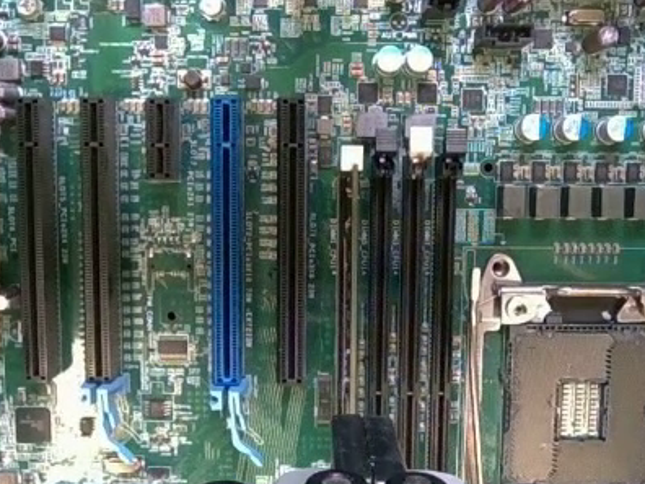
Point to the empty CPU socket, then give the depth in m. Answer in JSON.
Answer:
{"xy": [582, 383], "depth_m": 0.211}

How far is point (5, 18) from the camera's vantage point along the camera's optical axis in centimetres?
20.0

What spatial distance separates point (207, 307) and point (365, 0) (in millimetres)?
109

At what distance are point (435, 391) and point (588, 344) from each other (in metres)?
0.05

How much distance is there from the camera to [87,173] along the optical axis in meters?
0.20

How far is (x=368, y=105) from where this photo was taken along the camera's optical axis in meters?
0.20

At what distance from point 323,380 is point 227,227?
5.9 centimetres

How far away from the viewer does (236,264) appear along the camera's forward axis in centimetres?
20.2

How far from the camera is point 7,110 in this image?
193mm

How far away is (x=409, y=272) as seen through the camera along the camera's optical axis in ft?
0.67

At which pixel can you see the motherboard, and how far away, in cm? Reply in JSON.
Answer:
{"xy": [181, 328], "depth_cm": 20.8}

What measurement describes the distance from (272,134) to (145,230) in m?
0.05

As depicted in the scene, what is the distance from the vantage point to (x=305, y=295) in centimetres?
20.4

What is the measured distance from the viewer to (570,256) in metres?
0.21

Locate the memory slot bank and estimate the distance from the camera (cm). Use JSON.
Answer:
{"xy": [398, 286], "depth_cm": 20.7}

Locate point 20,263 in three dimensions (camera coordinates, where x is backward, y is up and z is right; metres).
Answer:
(-0.197, -0.007, -0.094)

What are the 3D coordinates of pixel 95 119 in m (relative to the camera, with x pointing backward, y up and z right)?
(-0.195, 0.037, -0.070)
